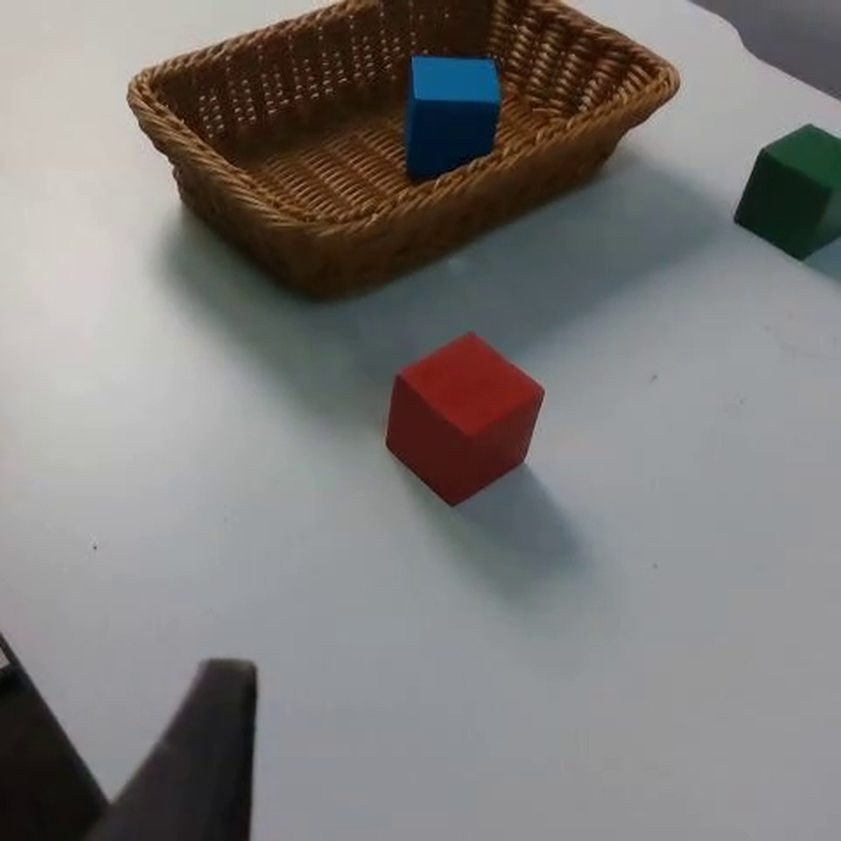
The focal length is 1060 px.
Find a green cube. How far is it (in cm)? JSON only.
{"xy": [792, 191], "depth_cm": 61.6}
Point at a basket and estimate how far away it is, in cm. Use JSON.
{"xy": [298, 230], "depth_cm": 52.4}
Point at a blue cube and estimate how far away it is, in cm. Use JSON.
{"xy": [454, 109], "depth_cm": 62.3}
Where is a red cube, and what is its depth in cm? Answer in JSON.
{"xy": [465, 416], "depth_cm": 46.6}
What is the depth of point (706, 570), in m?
0.48
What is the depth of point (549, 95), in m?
0.71
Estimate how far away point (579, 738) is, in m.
0.42
